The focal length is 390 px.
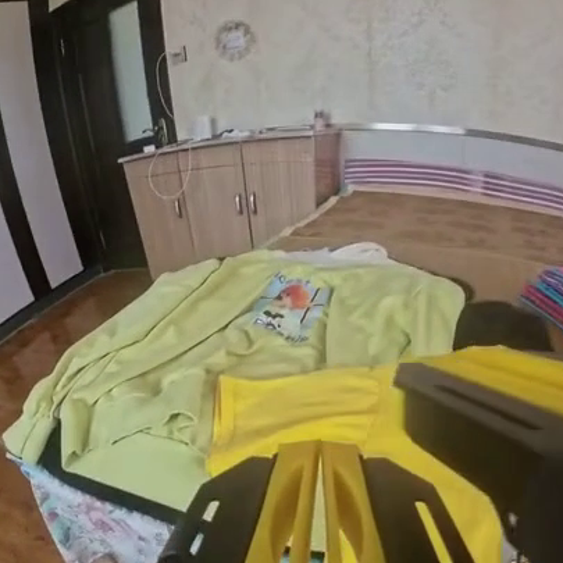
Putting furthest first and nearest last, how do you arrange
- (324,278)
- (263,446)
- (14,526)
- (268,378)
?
1. (14,526)
2. (324,278)
3. (268,378)
4. (263,446)

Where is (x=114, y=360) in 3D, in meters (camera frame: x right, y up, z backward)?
(-0.306, -0.125, -0.684)

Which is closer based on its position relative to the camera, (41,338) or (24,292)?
(41,338)

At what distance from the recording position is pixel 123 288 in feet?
10.557

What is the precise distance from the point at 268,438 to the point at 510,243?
1.453 m

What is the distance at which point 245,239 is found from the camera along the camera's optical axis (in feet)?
8.240

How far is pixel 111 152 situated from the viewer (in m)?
3.297

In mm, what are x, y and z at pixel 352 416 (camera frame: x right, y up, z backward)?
(88, -164, -463)

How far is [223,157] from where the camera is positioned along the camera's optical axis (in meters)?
2.382

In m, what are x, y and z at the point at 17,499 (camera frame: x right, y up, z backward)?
(-1.155, -0.779, -1.275)

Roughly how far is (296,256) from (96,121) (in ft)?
10.075

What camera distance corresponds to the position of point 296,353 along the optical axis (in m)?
0.679

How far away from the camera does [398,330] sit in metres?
0.680

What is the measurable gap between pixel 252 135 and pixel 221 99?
72.9cm

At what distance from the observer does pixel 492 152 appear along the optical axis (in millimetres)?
2197

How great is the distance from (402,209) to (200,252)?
4.300 feet

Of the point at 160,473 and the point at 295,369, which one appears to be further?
the point at 295,369

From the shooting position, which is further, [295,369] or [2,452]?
[2,452]

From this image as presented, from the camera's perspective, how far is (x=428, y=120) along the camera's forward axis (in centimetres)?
230.4

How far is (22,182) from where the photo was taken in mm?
3092

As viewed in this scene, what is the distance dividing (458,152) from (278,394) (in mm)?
2261

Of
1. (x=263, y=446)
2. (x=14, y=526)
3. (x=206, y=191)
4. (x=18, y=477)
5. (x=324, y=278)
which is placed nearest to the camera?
(x=263, y=446)

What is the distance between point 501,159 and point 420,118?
0.528 m
